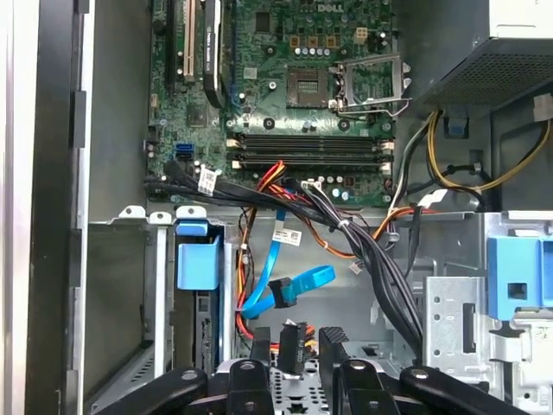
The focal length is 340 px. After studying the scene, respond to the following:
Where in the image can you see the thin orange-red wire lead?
(241,325)

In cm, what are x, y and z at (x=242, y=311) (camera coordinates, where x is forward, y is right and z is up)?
(25.8, -2.4, -7.5)

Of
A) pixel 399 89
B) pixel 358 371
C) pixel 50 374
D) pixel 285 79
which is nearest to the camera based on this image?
pixel 358 371

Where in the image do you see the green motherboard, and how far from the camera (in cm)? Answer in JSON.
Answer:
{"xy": [285, 78], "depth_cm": 34.4}

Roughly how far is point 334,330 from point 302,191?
0.15 meters

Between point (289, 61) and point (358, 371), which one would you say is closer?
point (358, 371)

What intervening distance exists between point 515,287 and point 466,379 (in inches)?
2.34

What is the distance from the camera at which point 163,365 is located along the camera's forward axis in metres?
0.20

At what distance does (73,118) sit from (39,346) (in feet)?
0.40

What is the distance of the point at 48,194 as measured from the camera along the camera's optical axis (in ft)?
0.59

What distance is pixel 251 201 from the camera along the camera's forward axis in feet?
0.89

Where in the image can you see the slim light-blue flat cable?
(298, 281)

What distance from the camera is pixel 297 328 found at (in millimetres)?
178

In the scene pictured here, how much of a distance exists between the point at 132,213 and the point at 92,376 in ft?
0.38

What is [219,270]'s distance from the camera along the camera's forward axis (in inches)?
8.08

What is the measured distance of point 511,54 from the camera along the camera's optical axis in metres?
0.22

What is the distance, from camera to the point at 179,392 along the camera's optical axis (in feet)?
0.31

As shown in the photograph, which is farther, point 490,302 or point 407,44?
point 407,44

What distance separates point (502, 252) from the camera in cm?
18.6

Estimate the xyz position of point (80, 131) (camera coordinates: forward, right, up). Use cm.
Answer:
(18.7, -10.6, 4.4)
